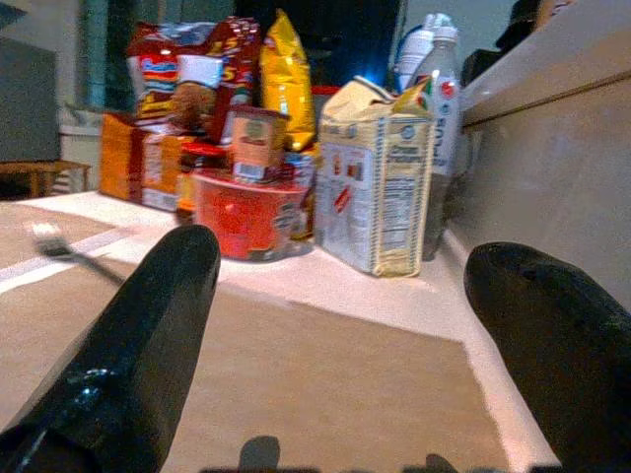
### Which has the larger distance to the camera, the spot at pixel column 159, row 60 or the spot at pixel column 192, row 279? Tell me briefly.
Probably the spot at pixel column 159, row 60.

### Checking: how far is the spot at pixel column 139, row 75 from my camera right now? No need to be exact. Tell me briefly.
About 543 mm from the camera.

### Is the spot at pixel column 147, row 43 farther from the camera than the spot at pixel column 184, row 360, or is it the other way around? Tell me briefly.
It would be the spot at pixel column 147, row 43.

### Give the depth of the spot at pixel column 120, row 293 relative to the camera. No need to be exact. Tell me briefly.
Depth: 70 mm.

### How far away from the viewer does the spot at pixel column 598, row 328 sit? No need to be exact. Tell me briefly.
Maybe 63 mm.

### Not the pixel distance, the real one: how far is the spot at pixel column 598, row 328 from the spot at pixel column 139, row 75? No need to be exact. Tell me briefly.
Straight line: 605 mm.

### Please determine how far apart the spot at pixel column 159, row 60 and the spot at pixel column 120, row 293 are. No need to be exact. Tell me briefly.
Around 546 mm, point to point.

